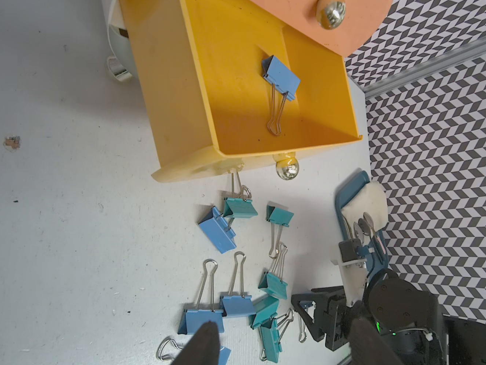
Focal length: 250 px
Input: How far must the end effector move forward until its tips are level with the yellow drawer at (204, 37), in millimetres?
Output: 212mm.
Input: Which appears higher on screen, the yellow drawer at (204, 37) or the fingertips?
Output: The yellow drawer at (204, 37).
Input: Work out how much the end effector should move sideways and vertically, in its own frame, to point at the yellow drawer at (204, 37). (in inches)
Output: Left: 2.6in, then up: 3.9in.
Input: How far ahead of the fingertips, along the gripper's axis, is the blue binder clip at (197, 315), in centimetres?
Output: 13.3cm.
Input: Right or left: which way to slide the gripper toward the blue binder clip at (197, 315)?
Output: Left.
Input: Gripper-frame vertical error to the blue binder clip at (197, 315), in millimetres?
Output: Down: 170mm.
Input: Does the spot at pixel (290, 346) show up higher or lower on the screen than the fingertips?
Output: Lower.
